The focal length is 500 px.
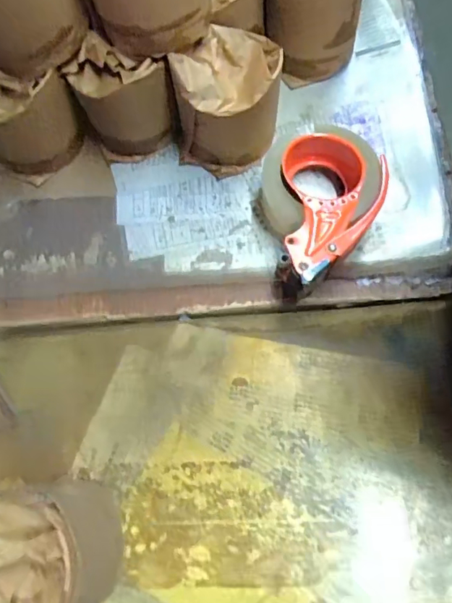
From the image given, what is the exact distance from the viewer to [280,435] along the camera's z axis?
0.46 m

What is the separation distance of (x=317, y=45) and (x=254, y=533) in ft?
1.61

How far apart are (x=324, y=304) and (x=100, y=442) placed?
248mm

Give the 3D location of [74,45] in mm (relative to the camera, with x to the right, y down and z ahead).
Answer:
(-140, -237, 452)

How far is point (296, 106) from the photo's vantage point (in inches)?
21.80

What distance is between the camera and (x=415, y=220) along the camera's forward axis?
1.651 ft

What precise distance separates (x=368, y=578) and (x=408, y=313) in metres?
0.23

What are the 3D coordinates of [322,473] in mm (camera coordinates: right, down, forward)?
(86, 153, 446)

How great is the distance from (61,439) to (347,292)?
1.000 ft

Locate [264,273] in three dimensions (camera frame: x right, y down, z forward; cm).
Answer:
(3.9, -2.9, 49.9)

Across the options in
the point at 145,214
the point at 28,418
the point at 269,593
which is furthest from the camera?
the point at 145,214

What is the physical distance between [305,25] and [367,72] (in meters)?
0.11

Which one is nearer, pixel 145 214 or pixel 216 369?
pixel 216 369

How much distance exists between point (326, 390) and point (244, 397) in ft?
0.25

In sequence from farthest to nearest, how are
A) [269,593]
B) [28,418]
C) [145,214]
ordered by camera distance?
[145,214]
[28,418]
[269,593]

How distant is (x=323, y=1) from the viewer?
47.3cm

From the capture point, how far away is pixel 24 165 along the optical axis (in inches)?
21.21

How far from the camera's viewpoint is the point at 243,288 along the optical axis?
0.50 meters

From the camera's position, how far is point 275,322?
480 mm

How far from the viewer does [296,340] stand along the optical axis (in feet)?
1.56

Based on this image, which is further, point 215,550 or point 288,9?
point 288,9

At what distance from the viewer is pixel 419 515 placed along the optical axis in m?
0.43

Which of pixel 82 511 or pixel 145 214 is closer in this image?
pixel 82 511
